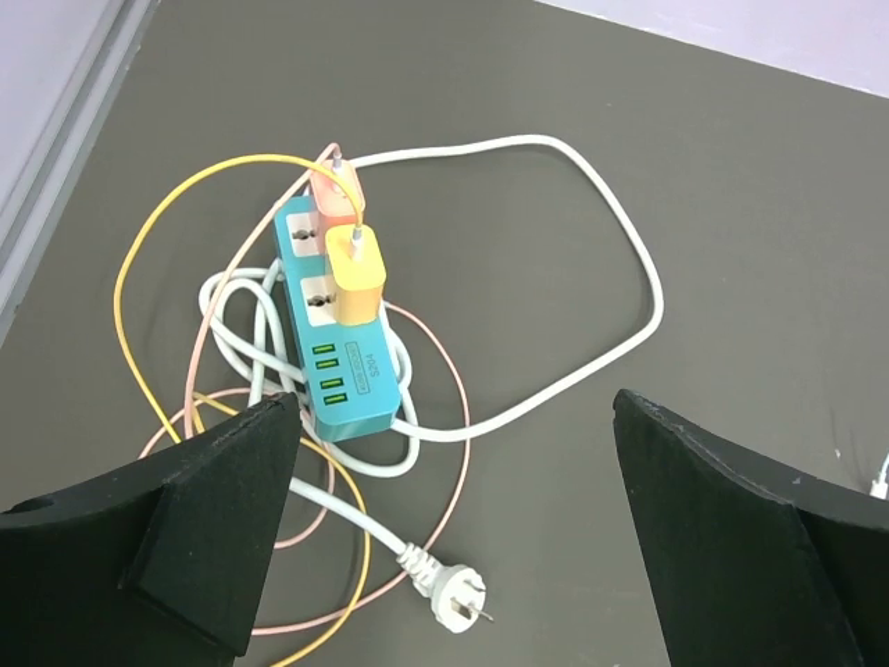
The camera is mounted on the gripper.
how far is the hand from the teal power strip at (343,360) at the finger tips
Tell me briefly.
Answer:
Looks like 17.4cm.
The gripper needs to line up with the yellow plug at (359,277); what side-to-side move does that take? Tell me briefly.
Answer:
5.2cm to the left.
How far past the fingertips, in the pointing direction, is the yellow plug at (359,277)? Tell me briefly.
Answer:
12.8cm.
